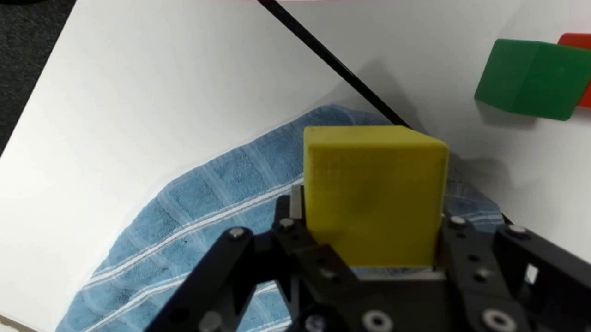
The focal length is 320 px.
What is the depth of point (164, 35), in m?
0.258
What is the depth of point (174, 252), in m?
0.342
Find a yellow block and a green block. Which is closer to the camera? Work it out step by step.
Yellow block: pixel (376, 198), depth ~ 12.1 cm
Green block: pixel (531, 79), depth ~ 22.2 cm
Depths: 12.1 < 22.2
Closer: yellow block
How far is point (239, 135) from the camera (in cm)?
29.4
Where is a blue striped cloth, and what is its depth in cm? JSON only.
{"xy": [199, 221], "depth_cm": 32.8}
